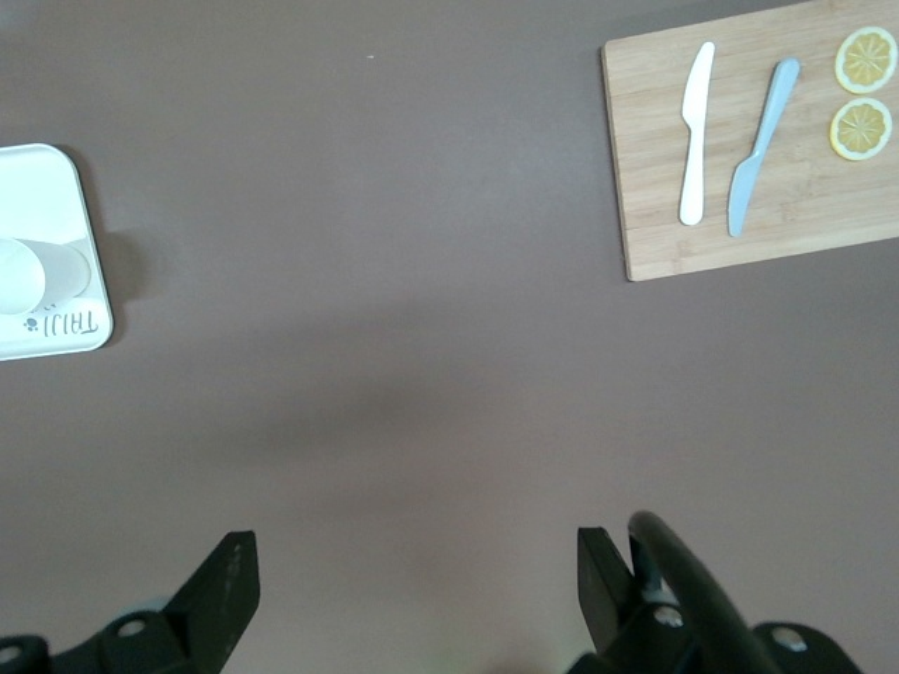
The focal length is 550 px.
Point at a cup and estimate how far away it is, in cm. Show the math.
Position in the image: (42, 274)
Endpoints: (44, 243), (44, 305)
Apparent size = 305 − 243 = 62 px
Actual size ≈ 6.4 cm
Depth = focal length × actual size / apparent size = 550 × 6.4 / 62 = 56.8 cm
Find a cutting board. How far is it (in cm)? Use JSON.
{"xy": [816, 200], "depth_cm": 55.3}
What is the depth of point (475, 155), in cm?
56.3
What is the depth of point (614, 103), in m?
0.541
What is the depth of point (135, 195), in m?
0.576
